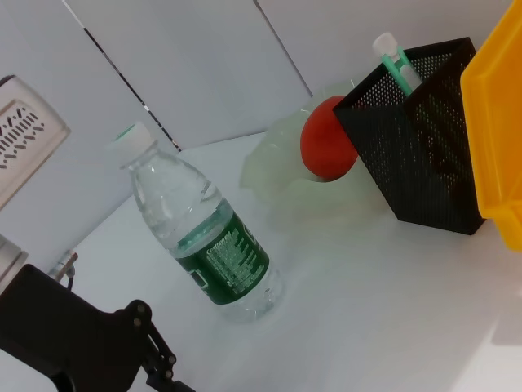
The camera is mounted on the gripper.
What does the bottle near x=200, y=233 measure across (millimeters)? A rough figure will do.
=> 60
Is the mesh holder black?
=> Yes, it's black.
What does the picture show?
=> A tilted view of a white surface holding a clear bottle with a green label, a red round object on a pale plastic bag, a black mesh holder and part of a yellow object.
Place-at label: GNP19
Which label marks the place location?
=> The place location is labelled GNP19.
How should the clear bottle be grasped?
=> Gently around its middle, without squeezing
